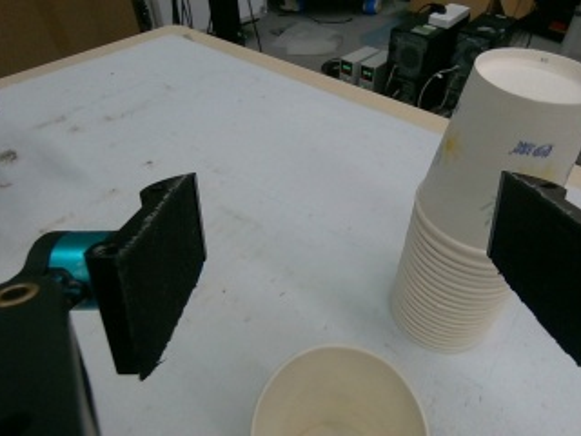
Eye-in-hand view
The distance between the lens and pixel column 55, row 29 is 1716 mm.
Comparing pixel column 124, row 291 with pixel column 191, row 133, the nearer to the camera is pixel column 124, row 291.
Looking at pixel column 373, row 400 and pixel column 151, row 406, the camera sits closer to pixel column 373, row 400.
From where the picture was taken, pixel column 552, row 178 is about 165 mm away.
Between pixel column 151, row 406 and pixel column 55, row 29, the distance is 1949 mm.
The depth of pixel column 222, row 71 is 586 mm.
